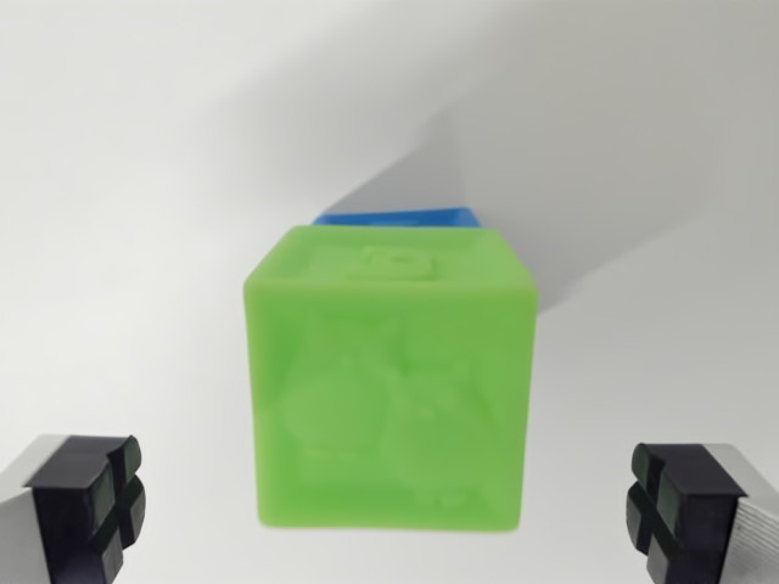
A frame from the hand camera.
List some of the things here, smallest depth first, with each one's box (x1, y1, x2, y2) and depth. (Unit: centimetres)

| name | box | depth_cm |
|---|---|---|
| green cube block | [245, 226, 537, 530] | 11.9 |
| blue block | [314, 207, 481, 228] | 20.3 |

